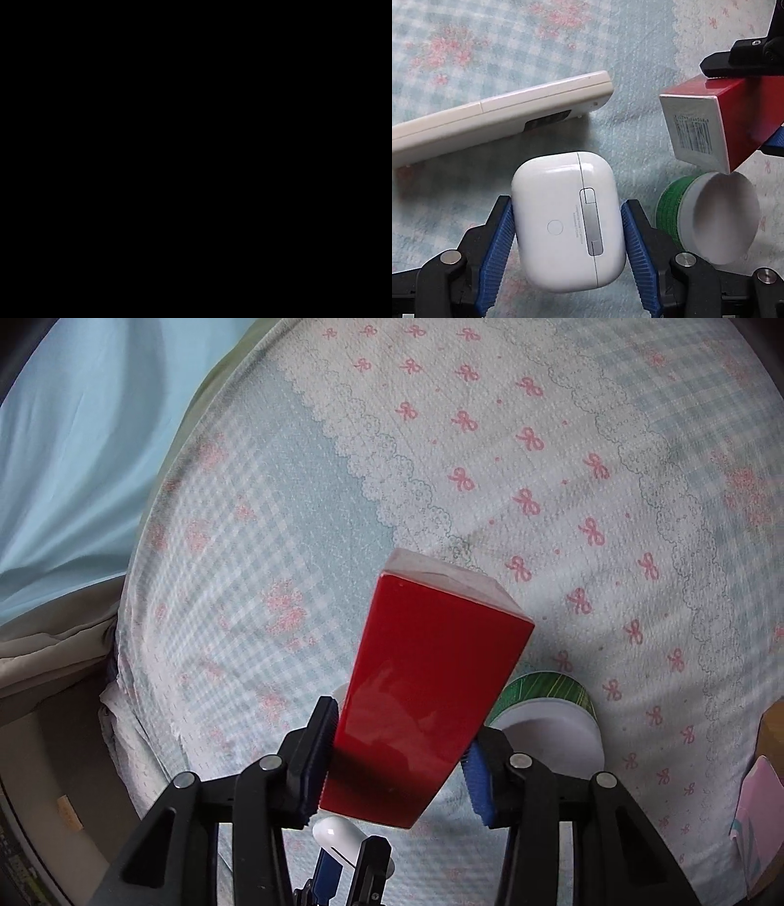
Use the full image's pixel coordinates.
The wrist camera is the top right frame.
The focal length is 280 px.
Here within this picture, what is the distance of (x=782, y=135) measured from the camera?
6.17 inches

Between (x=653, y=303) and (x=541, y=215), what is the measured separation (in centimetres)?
5.3

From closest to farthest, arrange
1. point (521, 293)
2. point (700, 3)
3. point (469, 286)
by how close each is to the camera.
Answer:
point (469, 286)
point (521, 293)
point (700, 3)

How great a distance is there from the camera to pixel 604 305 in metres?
0.208

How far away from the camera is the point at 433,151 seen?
0.528ft

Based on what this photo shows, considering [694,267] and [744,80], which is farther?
[744,80]

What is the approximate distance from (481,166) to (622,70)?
0.484ft

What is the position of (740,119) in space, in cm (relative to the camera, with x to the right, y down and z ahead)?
(8.6, -2.1, 14.1)

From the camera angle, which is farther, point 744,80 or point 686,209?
point 686,209

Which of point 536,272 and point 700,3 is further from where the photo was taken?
point 700,3

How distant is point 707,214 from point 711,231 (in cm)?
1.4

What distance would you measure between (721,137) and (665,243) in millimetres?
79

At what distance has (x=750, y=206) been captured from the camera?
8.05 inches

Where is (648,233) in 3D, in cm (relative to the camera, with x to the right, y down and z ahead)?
(2.1, 2.6, 9.6)

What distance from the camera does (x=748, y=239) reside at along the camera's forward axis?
0.199m

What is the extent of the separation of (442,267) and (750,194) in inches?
8.73

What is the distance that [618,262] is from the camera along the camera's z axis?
0.108 meters

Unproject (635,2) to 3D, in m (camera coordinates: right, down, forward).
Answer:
(0.054, -0.168, 0.269)

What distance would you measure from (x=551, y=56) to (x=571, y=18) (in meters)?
0.048

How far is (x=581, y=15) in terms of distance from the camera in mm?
246

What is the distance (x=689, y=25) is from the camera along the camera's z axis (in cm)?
28.6

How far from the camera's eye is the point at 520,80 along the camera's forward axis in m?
0.218

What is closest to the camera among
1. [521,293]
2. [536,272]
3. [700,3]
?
[536,272]
